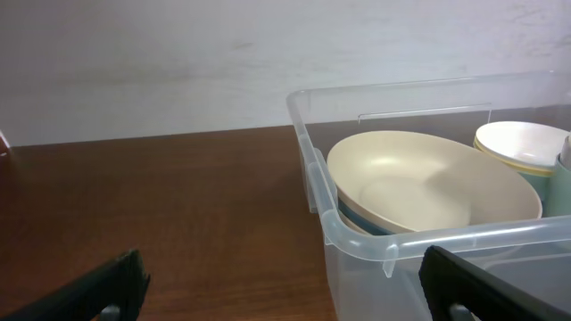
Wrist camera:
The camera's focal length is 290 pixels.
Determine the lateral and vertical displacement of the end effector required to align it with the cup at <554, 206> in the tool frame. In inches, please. right 11, down 4
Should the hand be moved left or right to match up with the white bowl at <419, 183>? right
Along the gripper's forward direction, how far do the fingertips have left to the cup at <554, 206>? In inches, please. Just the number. 7
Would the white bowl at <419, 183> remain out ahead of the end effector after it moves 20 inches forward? No.
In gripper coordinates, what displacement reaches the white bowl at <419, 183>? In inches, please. right 7, down 5, forward 10
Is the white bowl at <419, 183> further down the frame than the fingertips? No.
